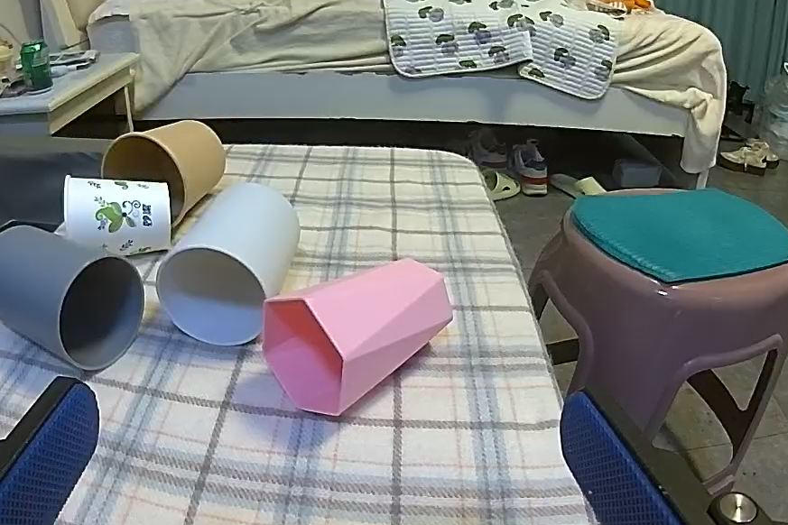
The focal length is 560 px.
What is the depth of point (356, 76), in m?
1.48
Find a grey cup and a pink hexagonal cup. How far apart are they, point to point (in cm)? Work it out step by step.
Grey cup: at (43, 279), depth ≈ 28.5 cm
Pink hexagonal cup: at (334, 340), depth ≈ 25.2 cm
Offset across the image ≈ 16.6 cm
Depth offset = 28.5 − 25.2 = 3.3 cm
Straight-line distance = √(offset across the image² + depth offset²) = √(16.6² + 3.3²) = 16.9 cm
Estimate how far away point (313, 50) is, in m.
1.49
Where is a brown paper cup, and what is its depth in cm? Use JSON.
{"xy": [184, 157], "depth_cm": 44.4}
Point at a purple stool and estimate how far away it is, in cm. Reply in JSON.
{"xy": [650, 336], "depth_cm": 46.7}
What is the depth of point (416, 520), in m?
0.22
